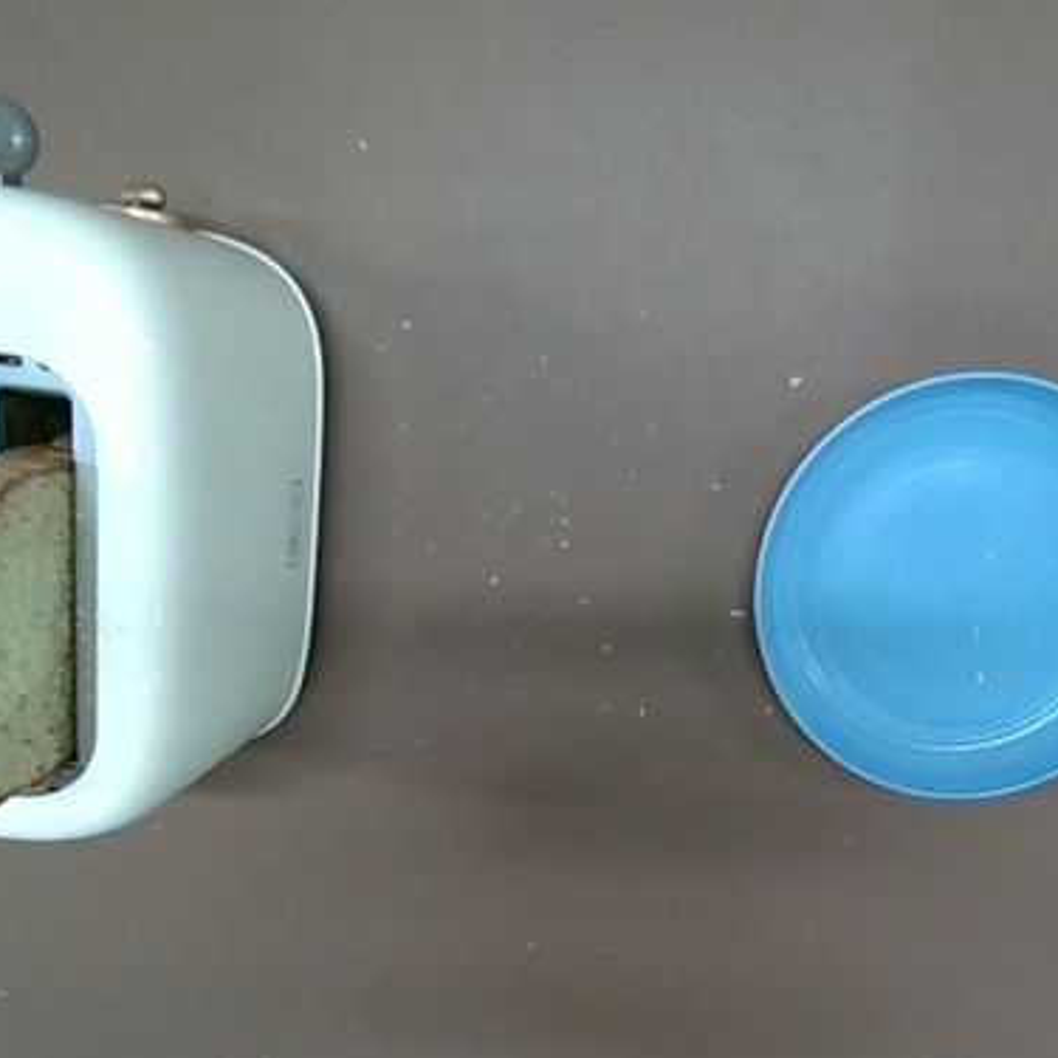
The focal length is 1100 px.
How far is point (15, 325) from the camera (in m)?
0.341
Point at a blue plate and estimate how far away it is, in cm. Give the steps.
Pixel: (974, 565)
Opposite edges: (970, 373), (970, 797)
Apparent size = 797 - 373 = 424 px
Physical size ≈ 19.8 cm
Depth = focal length · physical size / apparent size = 1100 · 19.8 / 424 = 51.4 cm
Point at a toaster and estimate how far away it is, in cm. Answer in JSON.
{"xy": [21, 311], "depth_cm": 34.0}
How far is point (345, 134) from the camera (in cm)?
47.3
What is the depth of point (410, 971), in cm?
58.1
